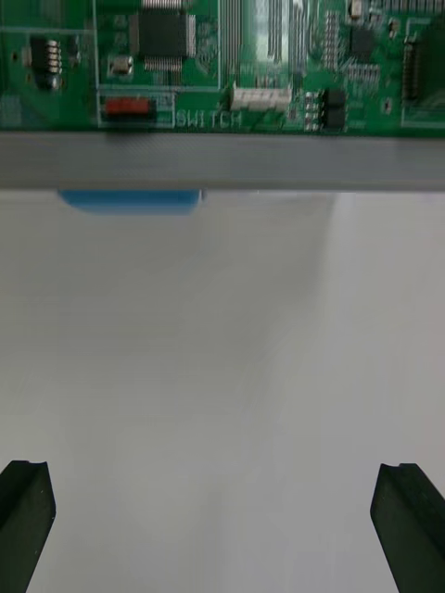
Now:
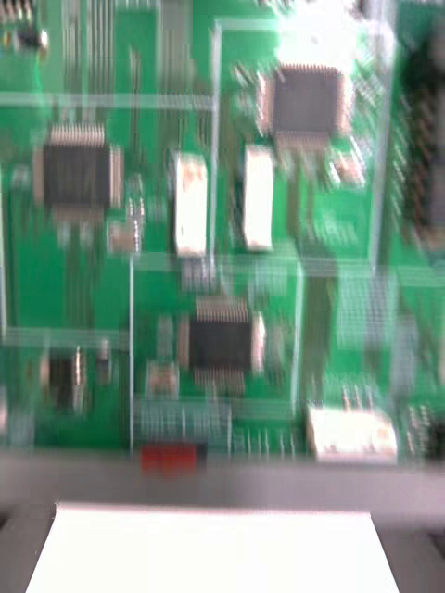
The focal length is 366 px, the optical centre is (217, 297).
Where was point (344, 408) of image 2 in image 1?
[256, 87]
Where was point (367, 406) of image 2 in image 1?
[272, 86]
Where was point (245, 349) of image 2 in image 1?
[181, 39]
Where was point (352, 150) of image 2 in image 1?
out of view
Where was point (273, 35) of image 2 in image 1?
out of view
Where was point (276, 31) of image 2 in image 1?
out of view
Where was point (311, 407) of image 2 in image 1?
[233, 86]
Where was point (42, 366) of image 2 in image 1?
[24, 52]
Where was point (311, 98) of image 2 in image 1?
out of view
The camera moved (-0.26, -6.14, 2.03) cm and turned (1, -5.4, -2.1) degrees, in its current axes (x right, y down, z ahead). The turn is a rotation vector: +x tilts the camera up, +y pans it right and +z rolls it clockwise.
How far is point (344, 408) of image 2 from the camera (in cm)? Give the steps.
In image 1: (256, 87)
Lens distortion: small
Corrected for the turn = (256, 87) rotated by (-1, 5.4, 2.1) degrees = (298, 94)
Shift in y = 94 - 408 = -314 px
Pixels from centre = 94 - 297 = -203 px
Depth = (focal length * move down - pixels from centre * move ahead) / shift = (366 * (-6.14) - (-203) * 2.03) / (-314) = (-2247.24 - (-412.09)) / (-314) = -1835.15 / (-314) = 5.8 cm
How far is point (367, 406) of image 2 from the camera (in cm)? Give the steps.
In image 1: (272, 86)
Lens distortion: small
Corrected for the turn = (272, 86) rotated by (-1, 5.4, 2.1) degrees = (315, 93)
Shift in y = 93 - 406 = -313 px
Pixels from centre = 93 - 297 = -204 px
Depth = (focal length * move down - pixels from centre * move ahead) / shift = (366 * (-6.14) - (-204) * 2.03) / (-313) = (-2247.24 - (-414.12)) / (-313) = -1833.12 / (-313) = 5.9 cm
